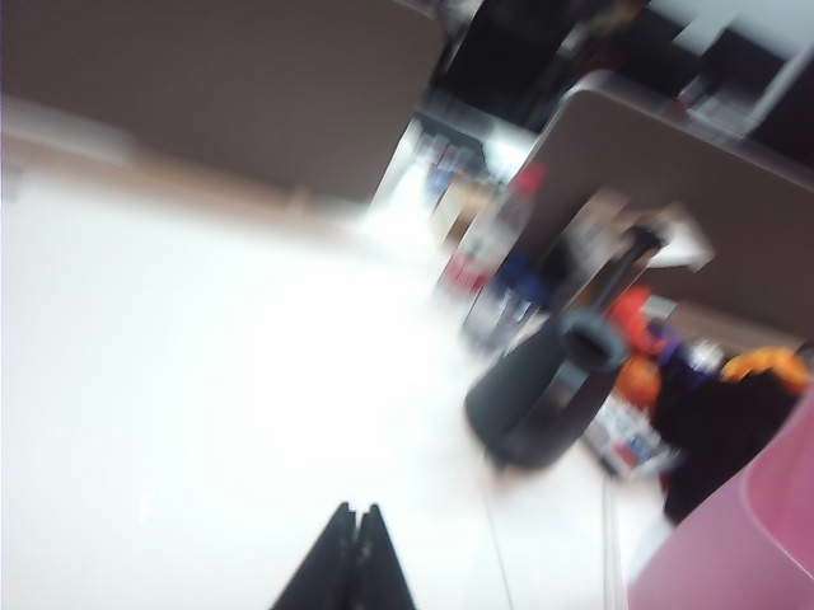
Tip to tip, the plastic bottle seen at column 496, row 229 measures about 23 centimeters.
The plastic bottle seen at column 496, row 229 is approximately 6 centimeters in width.
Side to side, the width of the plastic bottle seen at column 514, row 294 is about 7 centimeters.
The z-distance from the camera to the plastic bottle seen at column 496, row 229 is 77 centimeters.
